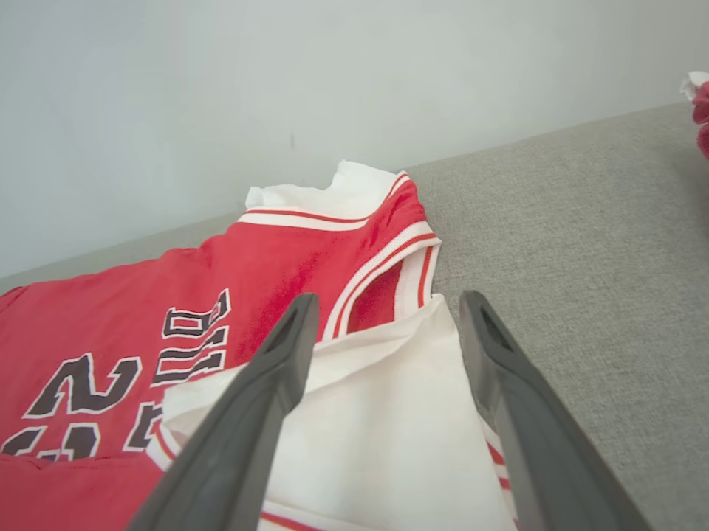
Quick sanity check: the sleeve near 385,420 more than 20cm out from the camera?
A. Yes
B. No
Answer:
B
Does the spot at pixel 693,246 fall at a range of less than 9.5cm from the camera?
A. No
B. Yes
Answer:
A
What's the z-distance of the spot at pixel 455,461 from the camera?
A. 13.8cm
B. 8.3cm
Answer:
A
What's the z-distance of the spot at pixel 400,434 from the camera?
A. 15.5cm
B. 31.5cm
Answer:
A
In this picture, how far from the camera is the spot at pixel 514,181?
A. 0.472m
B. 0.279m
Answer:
B
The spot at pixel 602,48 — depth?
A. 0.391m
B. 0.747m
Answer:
A
